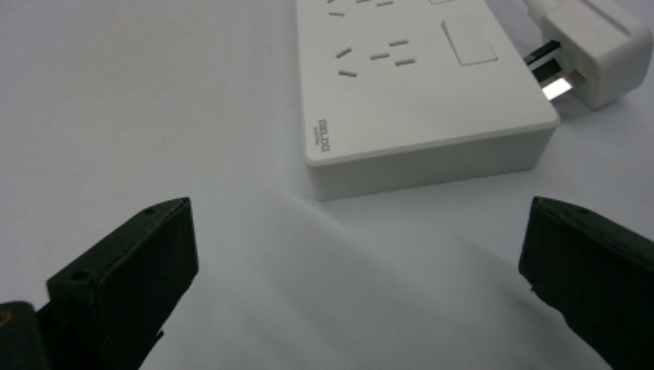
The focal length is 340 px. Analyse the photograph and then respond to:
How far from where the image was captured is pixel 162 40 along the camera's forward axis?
0.721 ft

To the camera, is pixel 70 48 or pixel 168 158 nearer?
pixel 168 158

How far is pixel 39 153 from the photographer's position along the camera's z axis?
0.18 m

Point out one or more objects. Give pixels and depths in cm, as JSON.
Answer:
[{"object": "plug", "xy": [594, 42], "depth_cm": 11.5}]

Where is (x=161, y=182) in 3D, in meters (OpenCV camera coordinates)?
(-0.075, -0.001, 0.153)

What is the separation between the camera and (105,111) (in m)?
0.19

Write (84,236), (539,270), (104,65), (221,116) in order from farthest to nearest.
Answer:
(104,65), (221,116), (84,236), (539,270)

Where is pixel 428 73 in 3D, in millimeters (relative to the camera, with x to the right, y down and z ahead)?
(40, -44, 129)

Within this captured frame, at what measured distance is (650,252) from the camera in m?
0.06

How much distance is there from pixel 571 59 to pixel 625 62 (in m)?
0.02

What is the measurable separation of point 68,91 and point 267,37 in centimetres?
12.7

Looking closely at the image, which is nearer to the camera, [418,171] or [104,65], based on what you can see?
[418,171]

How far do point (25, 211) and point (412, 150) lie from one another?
0.18 metres

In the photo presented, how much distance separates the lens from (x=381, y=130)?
11.7 cm

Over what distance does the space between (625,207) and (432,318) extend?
78 mm

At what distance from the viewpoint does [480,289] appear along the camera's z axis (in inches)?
4.22

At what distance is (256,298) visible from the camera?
117 millimetres

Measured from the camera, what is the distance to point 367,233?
124 mm
